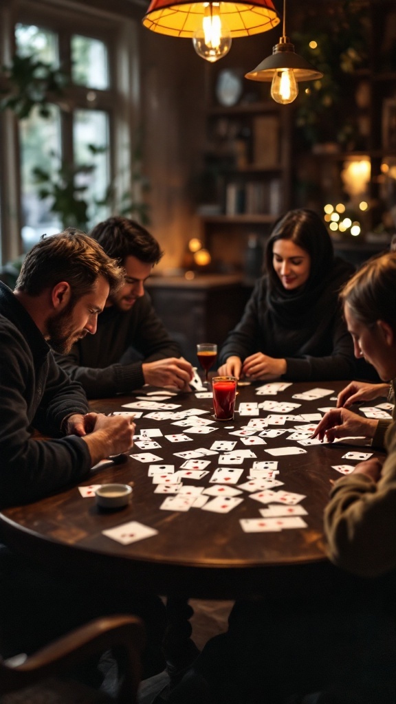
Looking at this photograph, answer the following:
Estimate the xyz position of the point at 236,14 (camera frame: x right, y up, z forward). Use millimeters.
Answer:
(117, 1016, 2205)

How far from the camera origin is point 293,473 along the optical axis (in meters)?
1.74

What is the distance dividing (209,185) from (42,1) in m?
2.08

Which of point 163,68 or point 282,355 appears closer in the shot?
point 282,355

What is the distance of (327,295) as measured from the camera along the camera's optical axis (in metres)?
3.12

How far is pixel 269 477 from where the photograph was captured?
67.7 inches

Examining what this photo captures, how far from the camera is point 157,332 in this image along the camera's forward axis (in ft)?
10.2

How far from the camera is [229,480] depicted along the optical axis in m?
1.70

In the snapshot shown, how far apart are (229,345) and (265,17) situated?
137 cm

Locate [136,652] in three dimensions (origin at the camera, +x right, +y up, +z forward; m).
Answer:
(-0.11, -0.52, 1.26)

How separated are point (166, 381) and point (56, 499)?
3.47ft

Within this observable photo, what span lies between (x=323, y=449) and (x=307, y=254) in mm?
1386

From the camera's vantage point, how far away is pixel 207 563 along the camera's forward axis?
129 centimetres

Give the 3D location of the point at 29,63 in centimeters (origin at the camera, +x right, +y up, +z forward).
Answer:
(-102, 175, 443)

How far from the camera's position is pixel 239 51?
6.14 meters

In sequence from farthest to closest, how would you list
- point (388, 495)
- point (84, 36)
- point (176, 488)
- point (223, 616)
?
point (84, 36) > point (223, 616) > point (176, 488) > point (388, 495)

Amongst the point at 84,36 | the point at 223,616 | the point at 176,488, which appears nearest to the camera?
the point at 176,488

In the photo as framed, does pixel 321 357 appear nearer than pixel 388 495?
No

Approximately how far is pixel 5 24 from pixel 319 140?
249 centimetres

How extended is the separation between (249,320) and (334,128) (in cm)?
306

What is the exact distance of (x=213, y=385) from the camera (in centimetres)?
218

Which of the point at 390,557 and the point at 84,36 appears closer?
the point at 390,557

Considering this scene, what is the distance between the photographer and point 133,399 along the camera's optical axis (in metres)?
2.54
